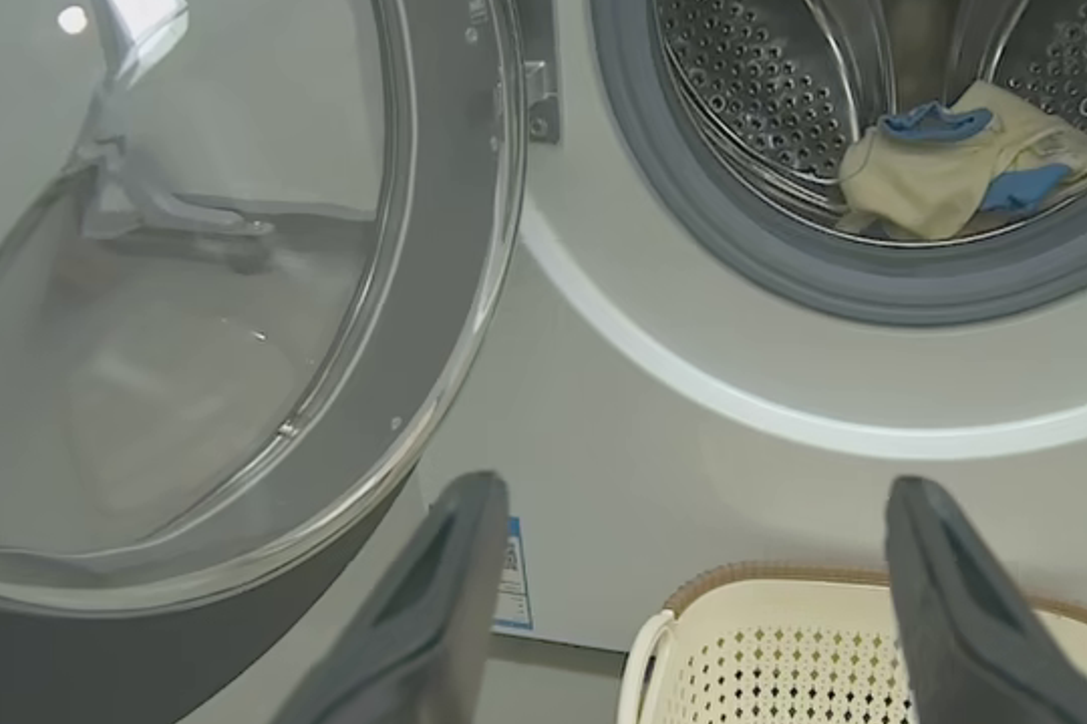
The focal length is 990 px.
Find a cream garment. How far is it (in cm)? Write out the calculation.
Position in the image: (914, 186)
Edges: (848, 200), (1066, 123)
Span in pixels = √((1066 - 848)² + (200 - 123)²) = 231 px
Real span ≈ 13.6 cm
Distance = focal length · real span / span in pixels = 990 · 13.6 / 231 = 58.3 cm
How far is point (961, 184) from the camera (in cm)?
58.5
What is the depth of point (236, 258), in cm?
34.5
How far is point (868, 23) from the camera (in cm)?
80.9
